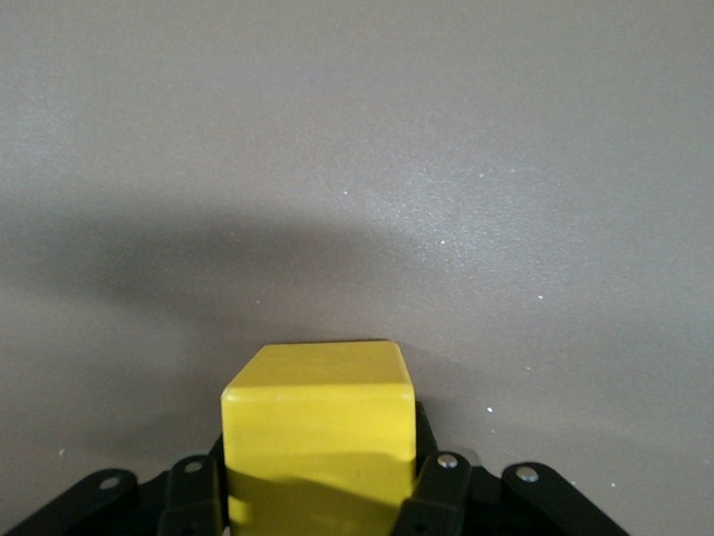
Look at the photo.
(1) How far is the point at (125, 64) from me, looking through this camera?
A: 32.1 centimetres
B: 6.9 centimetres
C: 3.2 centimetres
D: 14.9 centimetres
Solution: D
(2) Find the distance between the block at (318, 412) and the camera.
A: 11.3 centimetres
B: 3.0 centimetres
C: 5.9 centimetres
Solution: A
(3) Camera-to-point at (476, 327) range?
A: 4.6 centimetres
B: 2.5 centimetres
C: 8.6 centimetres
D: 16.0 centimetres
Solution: D
